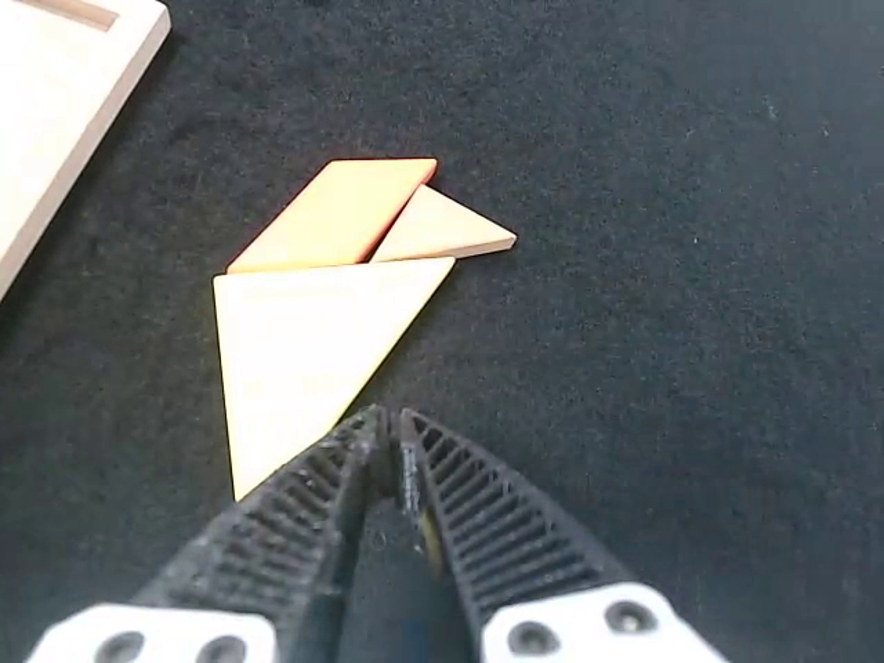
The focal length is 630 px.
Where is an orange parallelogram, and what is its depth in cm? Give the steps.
Pixel: (332, 214)
Edge pixels: (304, 189), (370, 253)
Apparent size = √((370 - 304)² + (253 - 189)²) = 92 px
True size ≈ 2.8 cm
Distance from the camera = focal length · true size / apparent size = 630 · 2.8 / 92 = 19.2 cm
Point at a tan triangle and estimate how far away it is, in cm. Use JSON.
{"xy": [442, 228], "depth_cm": 19.3}
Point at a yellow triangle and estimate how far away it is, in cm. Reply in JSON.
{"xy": [311, 346], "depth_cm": 17.0}
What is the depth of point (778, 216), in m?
0.236
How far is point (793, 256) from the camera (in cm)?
23.1
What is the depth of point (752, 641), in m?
0.177
